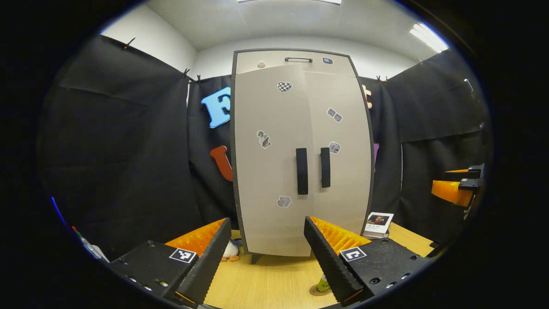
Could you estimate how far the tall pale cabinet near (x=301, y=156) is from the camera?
43.3 centimeters.
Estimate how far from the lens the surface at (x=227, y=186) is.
110.2 centimeters, roughly.
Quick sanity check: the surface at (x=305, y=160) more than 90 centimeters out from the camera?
No
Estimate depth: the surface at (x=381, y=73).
131.9 centimeters, roughly.
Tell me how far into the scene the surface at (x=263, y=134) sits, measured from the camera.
About 45.8 centimeters.
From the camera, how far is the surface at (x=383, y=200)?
Roughly 92.9 centimeters from the viewpoint.
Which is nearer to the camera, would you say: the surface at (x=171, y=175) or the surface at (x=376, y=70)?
Pretty sure it's the surface at (x=171, y=175).
